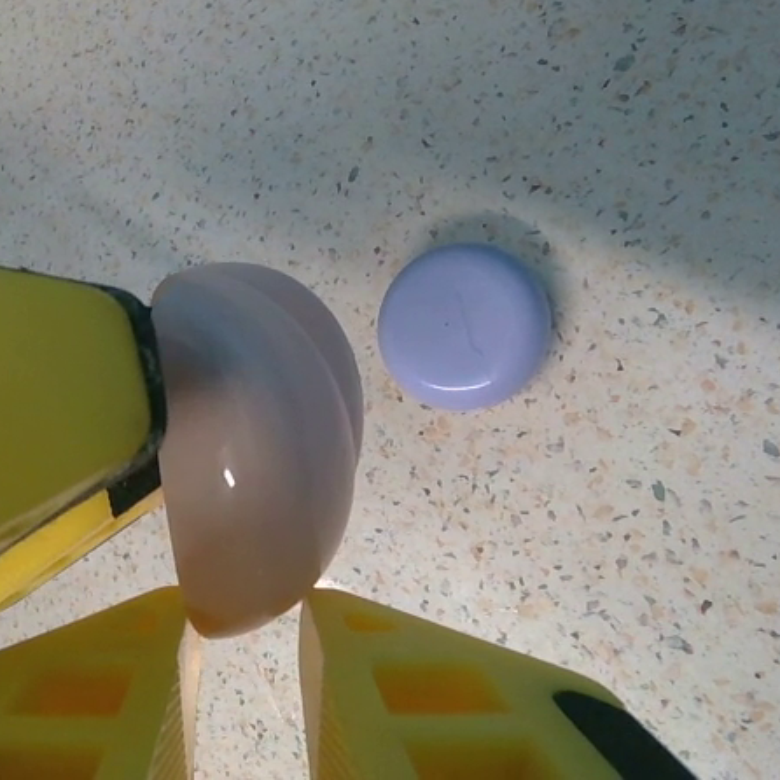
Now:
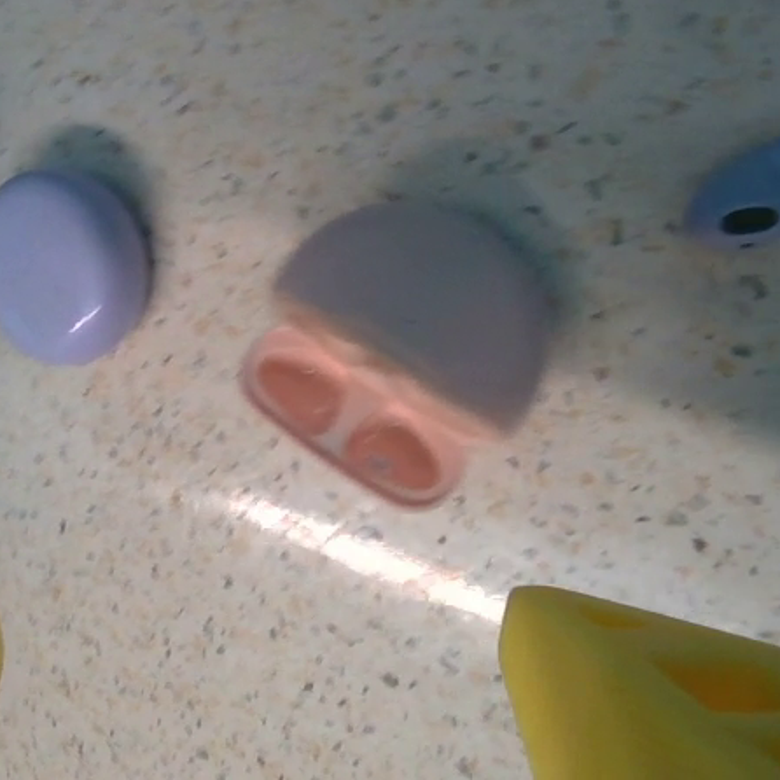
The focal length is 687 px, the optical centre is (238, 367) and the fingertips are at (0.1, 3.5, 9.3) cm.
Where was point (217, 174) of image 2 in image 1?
[644, 304]
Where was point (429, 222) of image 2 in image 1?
out of view
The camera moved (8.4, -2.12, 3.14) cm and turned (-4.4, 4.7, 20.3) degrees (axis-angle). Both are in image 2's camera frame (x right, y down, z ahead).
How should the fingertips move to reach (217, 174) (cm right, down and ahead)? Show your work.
In image 1: (644, 304)
Lens distortion: small
With the camera's turn undone = (644, 304) rotated by (4.4, -4.7, -20.3) degrees = (524, 130)
Parallax in x = 524 - 217 = 307 px
Pixels from centre = 524 - 238 = 286 px
Depth = (focal length * move right - pixels from centre * move ahead) / parallax = (687 * 8.4 - 286 * 3.14) / 307 = (5770.8 - 898.04) / 307 = 4872.76 / 307 = 15.9 cm
Right of the camera = (x - centre x) * depth / focal length = (217 - 238) * 15.9 / 687 = -0.5 cm
Down from the camera = (y - centre y) * depth / focal length = (174 - 367) * 15.9 / 687 = -4.5 cm
From the fingertips = (right, down, depth) - fingertips = (-0.5, -4.5, 15.9) - (0.1, 3.5, 9.3) = (-0.6, -8.0, 6.6) cm
Between the fingers? no
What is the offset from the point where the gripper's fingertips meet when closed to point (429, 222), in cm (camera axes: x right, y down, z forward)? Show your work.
In image 1: out of view, so can't triangulate
Depth: about 12.7 cm
Right of the camera = (x - centre x) * depth / focal length = (429 - 238) * 12.7 / 687 = 3.5 cm
Down from the camera = (y - centre y) * depth / focal length = (222 - 367) * 12.7 / 687 = -2.7 cm
From the fingertips = (right, down, depth) - fingertips = (3.5, -2.7, 12.7) - (0.1, 3.5, 9.3) = (3.4, -6.2, 3.4) cm
Between the fingers? no
